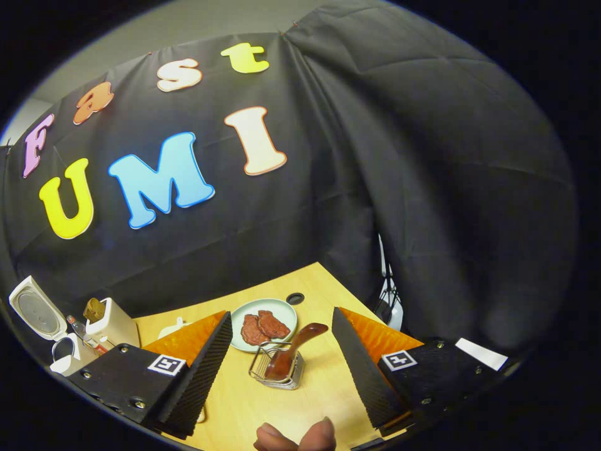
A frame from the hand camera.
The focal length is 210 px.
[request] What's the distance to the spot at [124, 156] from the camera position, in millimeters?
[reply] 472
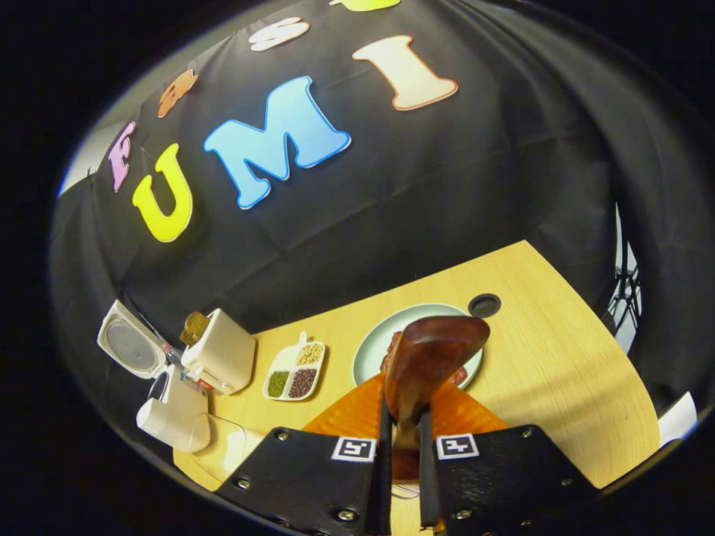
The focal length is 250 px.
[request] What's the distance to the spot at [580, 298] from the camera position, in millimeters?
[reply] 224
